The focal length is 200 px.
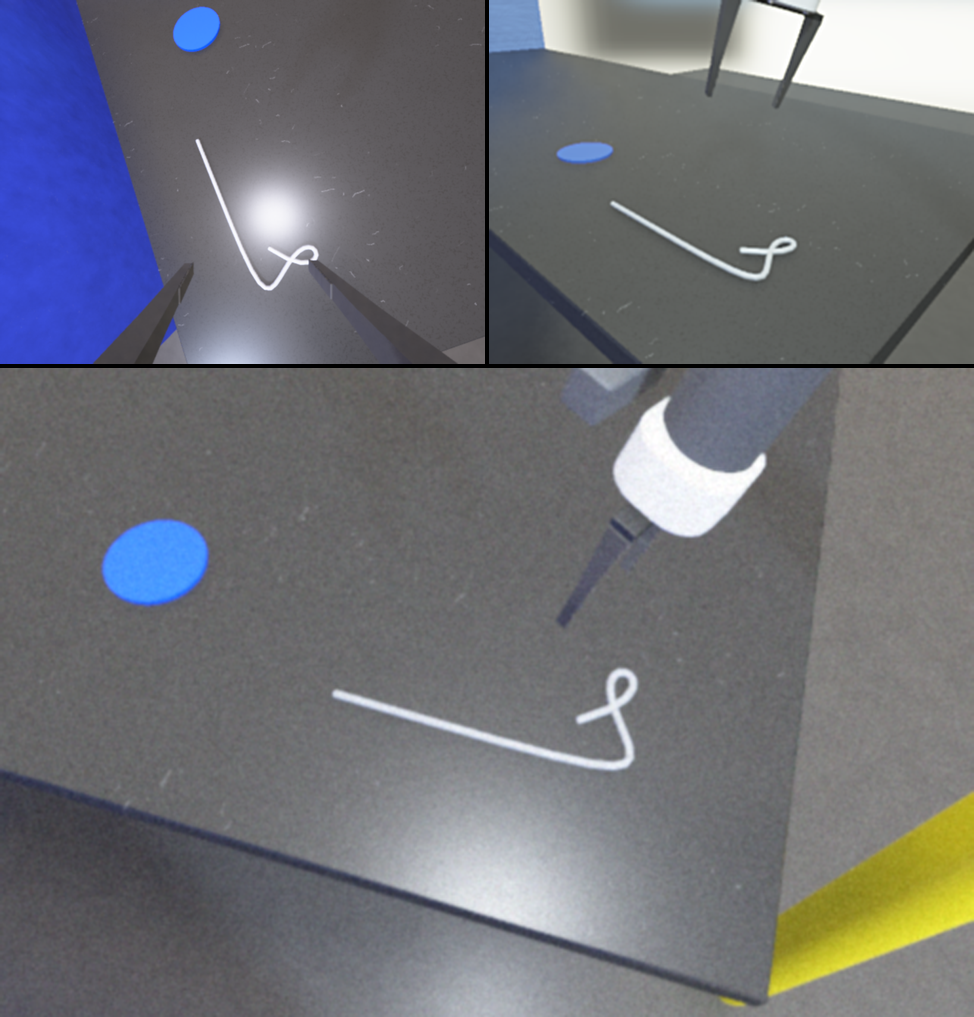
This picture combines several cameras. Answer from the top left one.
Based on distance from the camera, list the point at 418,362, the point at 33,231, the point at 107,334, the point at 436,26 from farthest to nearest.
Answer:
the point at 107,334, the point at 33,231, the point at 436,26, the point at 418,362

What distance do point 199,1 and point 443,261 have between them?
1.784ft

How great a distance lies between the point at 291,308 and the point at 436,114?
30.8 centimetres

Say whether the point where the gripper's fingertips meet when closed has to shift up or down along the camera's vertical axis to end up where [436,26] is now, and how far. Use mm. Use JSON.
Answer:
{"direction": "up", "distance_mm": 262}

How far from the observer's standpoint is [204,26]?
0.351m

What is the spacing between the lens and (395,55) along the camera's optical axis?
278 millimetres

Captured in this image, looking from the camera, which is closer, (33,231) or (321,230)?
(321,230)

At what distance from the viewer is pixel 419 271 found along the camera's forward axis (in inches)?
9.01

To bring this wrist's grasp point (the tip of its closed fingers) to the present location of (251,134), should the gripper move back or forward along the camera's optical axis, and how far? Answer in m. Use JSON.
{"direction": "forward", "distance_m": 0.186}

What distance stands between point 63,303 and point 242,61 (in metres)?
0.663

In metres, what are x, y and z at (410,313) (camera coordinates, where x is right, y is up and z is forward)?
(0.188, -0.147, 0.224)

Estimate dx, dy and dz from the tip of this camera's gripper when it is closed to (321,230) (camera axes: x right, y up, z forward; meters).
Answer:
(0.097, -0.013, 0.143)

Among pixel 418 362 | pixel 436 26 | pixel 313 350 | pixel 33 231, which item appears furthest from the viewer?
pixel 33 231

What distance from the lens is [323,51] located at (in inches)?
11.86

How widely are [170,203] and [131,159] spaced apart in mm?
107

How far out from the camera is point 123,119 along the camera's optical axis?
35.7 centimetres

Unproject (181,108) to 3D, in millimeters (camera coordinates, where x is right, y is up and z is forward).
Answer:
(-103, 124, 336)

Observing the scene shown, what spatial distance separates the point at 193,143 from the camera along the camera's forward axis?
1.046 ft

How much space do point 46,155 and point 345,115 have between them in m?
0.807

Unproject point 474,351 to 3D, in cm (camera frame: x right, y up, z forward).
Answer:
(95.6, -69.6, 82.4)

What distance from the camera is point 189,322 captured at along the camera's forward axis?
0.889ft

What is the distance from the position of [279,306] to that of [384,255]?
14.1 cm

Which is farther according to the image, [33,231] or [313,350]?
[33,231]

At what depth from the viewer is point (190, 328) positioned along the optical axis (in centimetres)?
27.0

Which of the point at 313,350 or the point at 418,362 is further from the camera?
the point at 313,350

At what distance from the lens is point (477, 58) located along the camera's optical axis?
256 millimetres

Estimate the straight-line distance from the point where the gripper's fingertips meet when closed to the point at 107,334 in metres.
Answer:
0.660
